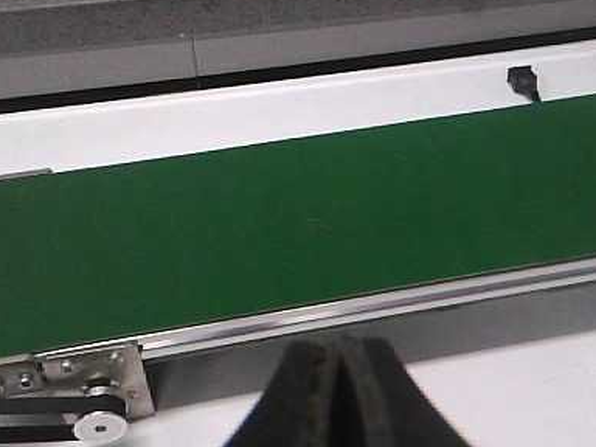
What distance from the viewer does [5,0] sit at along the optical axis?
62.8 centimetres

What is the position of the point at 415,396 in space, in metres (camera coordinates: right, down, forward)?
(0.015, 0.022, 0.096)

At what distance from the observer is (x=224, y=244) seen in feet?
1.489

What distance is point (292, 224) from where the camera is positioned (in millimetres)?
463

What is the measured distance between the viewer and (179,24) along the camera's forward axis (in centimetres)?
64.7

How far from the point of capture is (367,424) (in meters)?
0.090

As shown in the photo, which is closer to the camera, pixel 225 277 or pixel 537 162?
pixel 225 277

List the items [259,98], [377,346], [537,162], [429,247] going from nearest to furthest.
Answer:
[377,346], [429,247], [537,162], [259,98]

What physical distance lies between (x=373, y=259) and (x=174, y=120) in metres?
0.293

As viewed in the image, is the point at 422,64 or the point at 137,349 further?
the point at 422,64

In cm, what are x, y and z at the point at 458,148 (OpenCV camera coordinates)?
(10.8, -5.1, 50.6)

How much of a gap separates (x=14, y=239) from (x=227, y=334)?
14.9cm

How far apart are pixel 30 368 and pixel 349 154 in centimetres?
23.5

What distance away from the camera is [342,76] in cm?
70.0

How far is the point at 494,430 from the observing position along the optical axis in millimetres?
433

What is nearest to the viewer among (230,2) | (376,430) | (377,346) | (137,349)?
(376,430)

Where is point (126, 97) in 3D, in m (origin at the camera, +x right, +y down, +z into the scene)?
(-0.155, -0.114, 0.696)

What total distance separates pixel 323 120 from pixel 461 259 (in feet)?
0.844

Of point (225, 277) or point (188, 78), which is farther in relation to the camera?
point (188, 78)

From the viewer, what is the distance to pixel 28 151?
2.103 feet

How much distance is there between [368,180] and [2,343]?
233 millimetres

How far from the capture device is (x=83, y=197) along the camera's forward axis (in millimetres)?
491

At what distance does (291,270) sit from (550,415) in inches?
6.77
